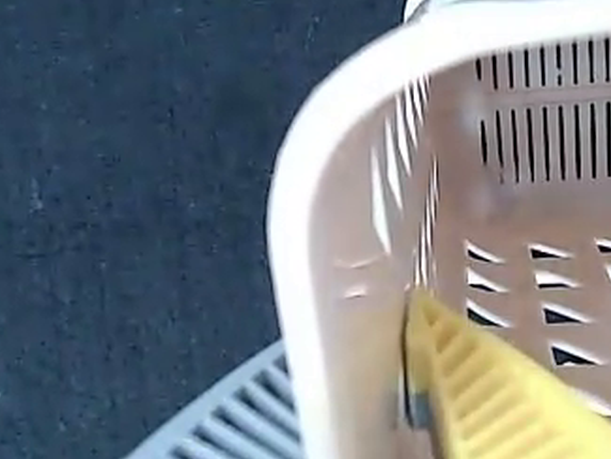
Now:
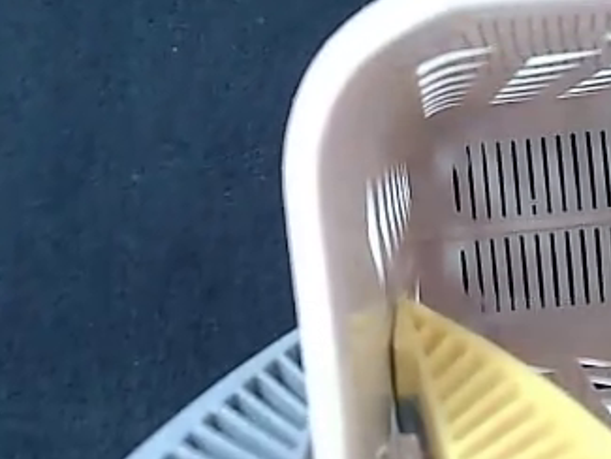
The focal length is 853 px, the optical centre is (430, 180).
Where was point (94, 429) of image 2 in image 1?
[166, 272]
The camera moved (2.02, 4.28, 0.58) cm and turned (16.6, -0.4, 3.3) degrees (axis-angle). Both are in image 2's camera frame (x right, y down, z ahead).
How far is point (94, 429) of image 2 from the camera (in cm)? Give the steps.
Match in image 1: (166, 272)
Lens distortion: small
Corrected for the turn = (166, 272) rotated by (-16.6, 0.4, -3.3) degrees = (165, 554)
Shift in y = 554 - 429 = 125 px
Pixels from centre = 554 - 180 = 374 px
Depth = (focal length * move down - pixels from centre * move ahead) / shift = (853 * 4.28 - 374 * 0.58) / 125 = (3650.84 - 216.92) / 125 = 3433.92 / 125 = 27.5 cm
